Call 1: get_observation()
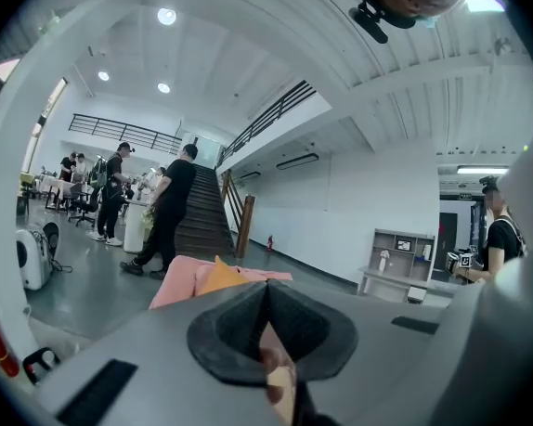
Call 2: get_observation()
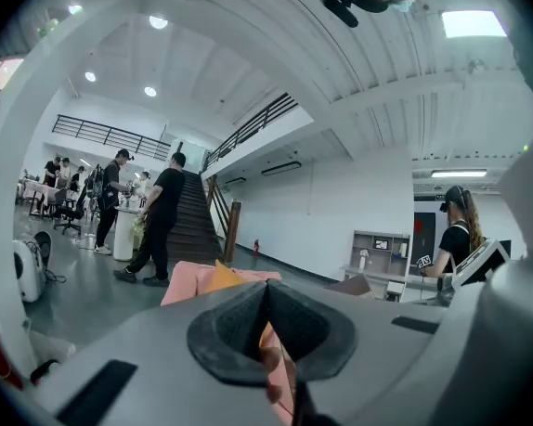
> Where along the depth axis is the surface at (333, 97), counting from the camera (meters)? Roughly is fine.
1.4
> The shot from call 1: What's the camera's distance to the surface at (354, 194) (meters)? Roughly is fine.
2.3
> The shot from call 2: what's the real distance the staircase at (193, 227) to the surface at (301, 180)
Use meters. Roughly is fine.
2.9
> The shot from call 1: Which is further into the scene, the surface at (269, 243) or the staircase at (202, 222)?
surface at (269, 243)
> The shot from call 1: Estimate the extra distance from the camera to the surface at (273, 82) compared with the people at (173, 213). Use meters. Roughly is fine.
2.8
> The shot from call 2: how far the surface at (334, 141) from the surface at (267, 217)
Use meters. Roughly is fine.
2.6
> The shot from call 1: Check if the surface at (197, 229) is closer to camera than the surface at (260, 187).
Yes
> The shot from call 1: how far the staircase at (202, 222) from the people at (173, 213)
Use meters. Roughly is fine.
1.9
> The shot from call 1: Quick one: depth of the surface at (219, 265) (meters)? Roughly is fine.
0.5
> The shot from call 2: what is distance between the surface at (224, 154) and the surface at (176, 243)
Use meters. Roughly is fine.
3.7
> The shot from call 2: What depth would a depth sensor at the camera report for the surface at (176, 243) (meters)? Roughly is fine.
2.4
